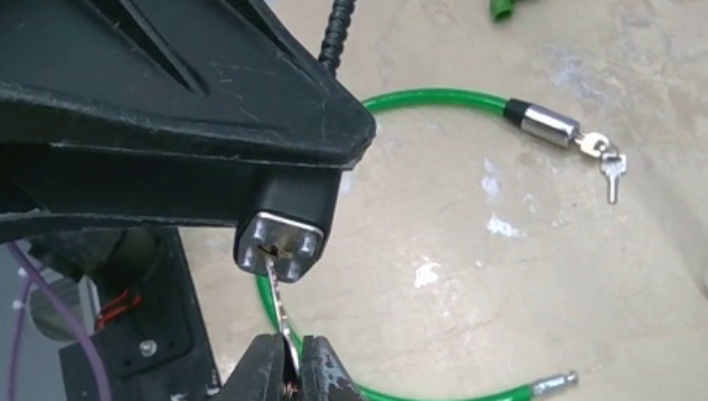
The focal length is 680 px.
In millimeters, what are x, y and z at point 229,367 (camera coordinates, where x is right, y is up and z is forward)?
(-100, -133, 524)

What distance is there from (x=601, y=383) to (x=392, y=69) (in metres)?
0.317

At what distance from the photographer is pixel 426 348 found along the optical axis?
1.640 feet

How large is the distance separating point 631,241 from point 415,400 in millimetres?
196

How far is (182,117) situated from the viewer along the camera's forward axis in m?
0.132

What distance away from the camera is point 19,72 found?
0.126m

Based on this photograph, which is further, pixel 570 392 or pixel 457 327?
pixel 457 327

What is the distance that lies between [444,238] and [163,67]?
41.9 cm

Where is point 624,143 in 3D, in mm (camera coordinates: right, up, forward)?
(209, 43, 541)

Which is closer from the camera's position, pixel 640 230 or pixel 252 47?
pixel 252 47

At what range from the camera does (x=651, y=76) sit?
0.563 m

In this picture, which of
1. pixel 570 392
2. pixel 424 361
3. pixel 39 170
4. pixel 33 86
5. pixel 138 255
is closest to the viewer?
pixel 33 86

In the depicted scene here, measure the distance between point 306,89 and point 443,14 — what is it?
0.521 m

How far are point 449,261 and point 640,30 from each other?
256mm

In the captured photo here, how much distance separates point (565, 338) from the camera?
48.4 cm

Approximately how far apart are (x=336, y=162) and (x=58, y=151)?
7.3 cm

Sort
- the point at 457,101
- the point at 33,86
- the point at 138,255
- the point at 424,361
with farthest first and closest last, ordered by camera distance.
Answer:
the point at 457,101 → the point at 138,255 → the point at 424,361 → the point at 33,86

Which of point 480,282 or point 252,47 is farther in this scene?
point 480,282

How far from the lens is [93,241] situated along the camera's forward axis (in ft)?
1.516

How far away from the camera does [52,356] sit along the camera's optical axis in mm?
551

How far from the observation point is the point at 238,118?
13.6 cm

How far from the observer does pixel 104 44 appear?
5.27 inches

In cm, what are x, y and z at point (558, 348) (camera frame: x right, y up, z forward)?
(14.3, -10.5, 48.1)
